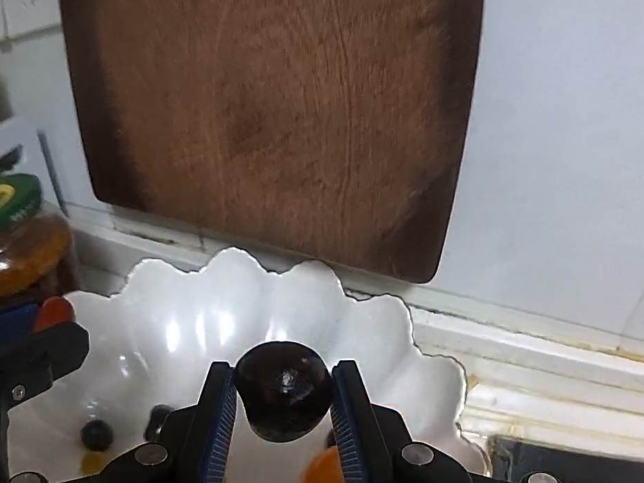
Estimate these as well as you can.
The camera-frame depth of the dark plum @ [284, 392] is 11 cm.
